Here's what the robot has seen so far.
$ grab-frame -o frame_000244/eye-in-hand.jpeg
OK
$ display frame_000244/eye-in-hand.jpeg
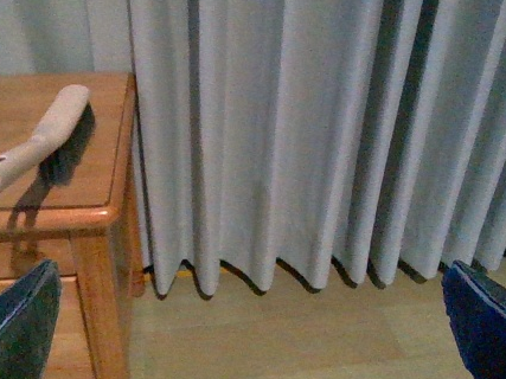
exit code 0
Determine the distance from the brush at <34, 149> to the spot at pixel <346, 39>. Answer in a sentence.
The real-world distance between the brush at <34, 149> and the spot at pixel <346, 39> is approximately 53.9 cm.
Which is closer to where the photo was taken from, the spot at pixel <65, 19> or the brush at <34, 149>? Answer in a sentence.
The nearer to the camera, of the spot at pixel <65, 19> and the brush at <34, 149>, is the brush at <34, 149>.
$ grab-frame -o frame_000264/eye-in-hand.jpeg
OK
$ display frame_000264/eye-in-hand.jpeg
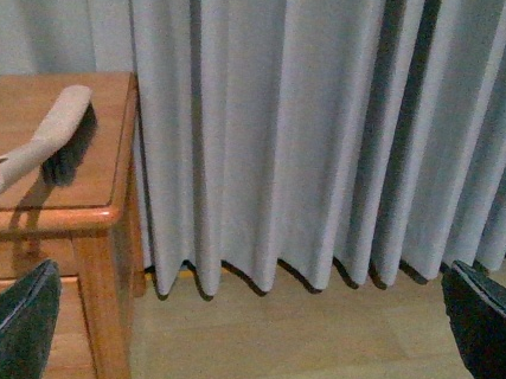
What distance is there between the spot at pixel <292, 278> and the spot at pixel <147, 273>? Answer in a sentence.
The estimated distance from the spot at pixel <147, 273> to the spot at pixel <292, 278> is 33.0 cm.
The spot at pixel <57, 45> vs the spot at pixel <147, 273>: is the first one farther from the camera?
no
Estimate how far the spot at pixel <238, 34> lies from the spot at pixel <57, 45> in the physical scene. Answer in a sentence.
Taking depth into account, the spot at pixel <57, 45> and the spot at pixel <238, 34> are 29.5 cm apart.
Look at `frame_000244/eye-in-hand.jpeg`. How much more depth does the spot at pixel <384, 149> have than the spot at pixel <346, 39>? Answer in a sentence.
Along the optical axis, the spot at pixel <384, 149> is offset behind the spot at pixel <346, 39> by 11.6 cm.
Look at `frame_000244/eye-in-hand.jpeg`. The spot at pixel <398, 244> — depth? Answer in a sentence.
From where the picture was taken, the spot at pixel <398, 244> is about 103.5 cm away.
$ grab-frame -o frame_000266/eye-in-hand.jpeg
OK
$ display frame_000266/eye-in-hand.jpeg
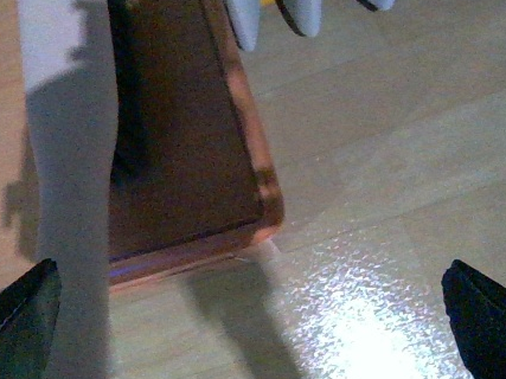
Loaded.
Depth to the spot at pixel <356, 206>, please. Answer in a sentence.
Looking through the camera, the spot at pixel <356, 206> is about 70.0 cm away.
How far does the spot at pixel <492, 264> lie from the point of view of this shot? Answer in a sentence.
The camera sees the spot at pixel <492, 264> at a depth of 66.5 cm.
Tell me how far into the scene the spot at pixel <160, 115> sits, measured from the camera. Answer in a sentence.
Relative to the camera, the spot at pixel <160, 115> sits at a depth of 23.0 cm.
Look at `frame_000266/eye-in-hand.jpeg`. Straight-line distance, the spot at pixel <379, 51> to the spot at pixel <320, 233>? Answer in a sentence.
The segment joining the spot at pixel <379, 51> and the spot at pixel <320, 233> has a length of 30.2 cm.
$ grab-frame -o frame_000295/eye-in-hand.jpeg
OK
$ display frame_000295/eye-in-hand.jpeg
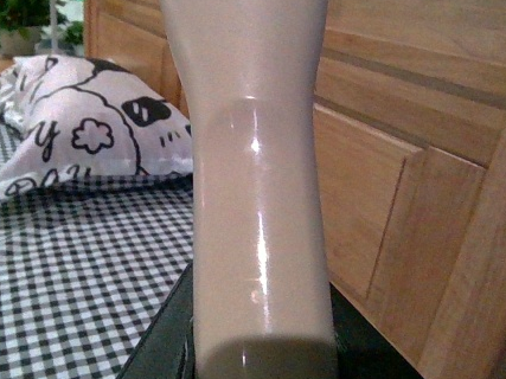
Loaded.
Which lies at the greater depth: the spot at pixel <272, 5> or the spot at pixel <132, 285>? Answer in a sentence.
Ranking the spot at pixel <272, 5> and the spot at pixel <132, 285> by depth, the farther comes out as the spot at pixel <132, 285>.
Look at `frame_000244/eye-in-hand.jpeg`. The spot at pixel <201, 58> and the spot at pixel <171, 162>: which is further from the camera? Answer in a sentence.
Comparing how far the spot at pixel <201, 58> and the spot at pixel <171, 162> are from the camera, the farther is the spot at pixel <171, 162>.
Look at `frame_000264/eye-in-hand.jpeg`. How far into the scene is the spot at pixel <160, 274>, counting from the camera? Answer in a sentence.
The camera sees the spot at pixel <160, 274> at a depth of 98.5 cm.
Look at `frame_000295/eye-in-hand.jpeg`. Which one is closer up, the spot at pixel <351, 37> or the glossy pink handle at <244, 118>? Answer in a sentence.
Looking at the spot at pixel <351, 37> and the glossy pink handle at <244, 118>, what sits nearer the lens is the glossy pink handle at <244, 118>.
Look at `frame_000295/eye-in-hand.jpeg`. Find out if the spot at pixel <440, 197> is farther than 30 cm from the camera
yes
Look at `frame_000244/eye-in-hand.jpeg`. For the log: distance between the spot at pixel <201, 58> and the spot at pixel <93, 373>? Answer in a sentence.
The Euclidean distance from the spot at pixel <201, 58> to the spot at pixel <93, 373> measures 48.0 cm.
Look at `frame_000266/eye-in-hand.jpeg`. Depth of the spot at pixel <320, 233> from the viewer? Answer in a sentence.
The spot at pixel <320, 233> sits 69.7 cm from the camera.
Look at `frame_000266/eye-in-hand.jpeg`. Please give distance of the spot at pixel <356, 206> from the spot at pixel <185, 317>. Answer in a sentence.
The spot at pixel <356, 206> and the spot at pixel <185, 317> are 29.7 cm apart.
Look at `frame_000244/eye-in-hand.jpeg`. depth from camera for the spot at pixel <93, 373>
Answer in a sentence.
Seen from the camera, the spot at pixel <93, 373> lies at a depth of 60.0 cm.
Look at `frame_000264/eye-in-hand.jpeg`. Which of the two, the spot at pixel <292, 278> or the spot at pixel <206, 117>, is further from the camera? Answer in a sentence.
Between the spot at pixel <292, 278> and the spot at pixel <206, 117>, the greater distance from the camera belongs to the spot at pixel <292, 278>.
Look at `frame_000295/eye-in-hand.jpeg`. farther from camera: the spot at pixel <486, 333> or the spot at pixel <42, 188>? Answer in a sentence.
Measured from the camera, the farther of the spot at pixel <486, 333> and the spot at pixel <42, 188> is the spot at pixel <42, 188>.
